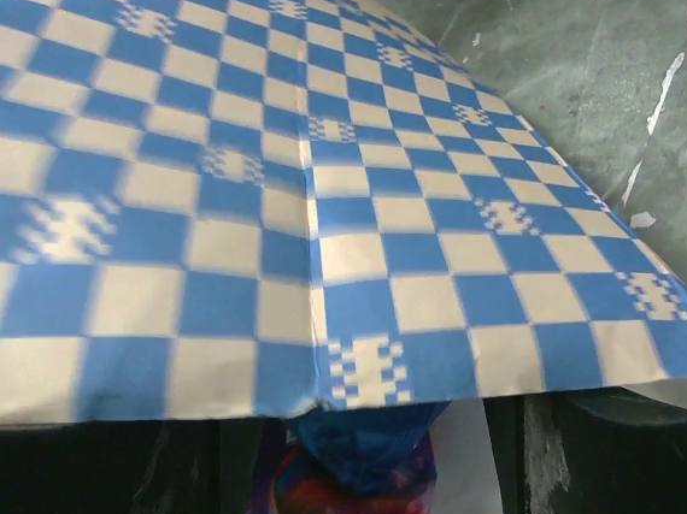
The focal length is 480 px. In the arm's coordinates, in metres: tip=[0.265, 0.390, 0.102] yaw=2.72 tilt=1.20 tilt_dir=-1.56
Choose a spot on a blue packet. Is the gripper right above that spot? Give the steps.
Blue packet: at (359, 439)
Going straight down, the gripper lands at: (533, 323)
Error right in the picture ≈ -0.040 m
Error up in the picture ≈ -0.046 m
Picture right, in the arm's axes = (cos(yaw), sin(yaw)) = (cos(2.72), sin(2.72)) = (-0.912, 0.409)
Picture up, in the arm's axes = (-sin(yaw), cos(yaw)) = (-0.409, -0.912)
Move = error right · picture right + error up · picture up = -0.040 · (-0.912, 0.409) + (-0.046) · (-0.409, -0.912) = (0.055, 0.026) m
Goal = tip + move = (0.265, 0.390) + (0.055, 0.026) = (0.320, 0.416) m
Length of the move = √(0.055² + 0.026²) = 0.061 m
Lined up (within 0.02 m)? 0.061 ≥ 0.02, so no
